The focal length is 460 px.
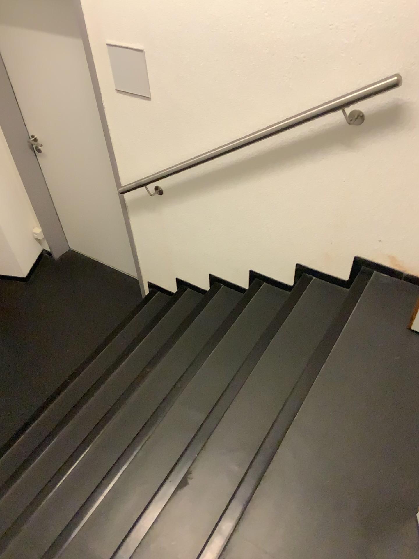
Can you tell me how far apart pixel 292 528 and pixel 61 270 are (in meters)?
2.84

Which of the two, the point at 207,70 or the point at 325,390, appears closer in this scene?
the point at 325,390

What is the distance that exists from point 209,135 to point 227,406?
1197mm

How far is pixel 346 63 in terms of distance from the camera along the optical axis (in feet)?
5.19

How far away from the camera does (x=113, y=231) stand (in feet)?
10.8

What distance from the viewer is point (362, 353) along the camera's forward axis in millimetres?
1784

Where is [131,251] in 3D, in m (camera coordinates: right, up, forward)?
(-0.52, 0.15, 3.13)

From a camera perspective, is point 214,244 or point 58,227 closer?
point 214,244

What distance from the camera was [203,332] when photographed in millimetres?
2510

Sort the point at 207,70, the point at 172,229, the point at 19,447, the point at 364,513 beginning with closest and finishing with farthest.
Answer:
the point at 364,513, the point at 207,70, the point at 19,447, the point at 172,229

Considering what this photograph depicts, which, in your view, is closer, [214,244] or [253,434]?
[253,434]

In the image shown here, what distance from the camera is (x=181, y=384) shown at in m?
2.15

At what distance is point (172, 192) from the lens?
251cm

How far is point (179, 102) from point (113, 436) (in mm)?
1553

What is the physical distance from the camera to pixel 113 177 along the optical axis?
2.70 meters

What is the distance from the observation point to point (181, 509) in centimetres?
158

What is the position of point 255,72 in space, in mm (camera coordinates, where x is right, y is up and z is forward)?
(181, 778, 1788)

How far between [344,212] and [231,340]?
0.83 metres

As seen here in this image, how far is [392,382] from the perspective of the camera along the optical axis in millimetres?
1664

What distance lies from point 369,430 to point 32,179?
2.79 meters

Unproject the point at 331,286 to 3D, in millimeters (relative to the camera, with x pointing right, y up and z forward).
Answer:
(600, -61, 2254)

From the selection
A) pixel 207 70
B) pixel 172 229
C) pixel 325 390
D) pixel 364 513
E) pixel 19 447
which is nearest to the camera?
pixel 364 513

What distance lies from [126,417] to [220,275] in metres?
0.96
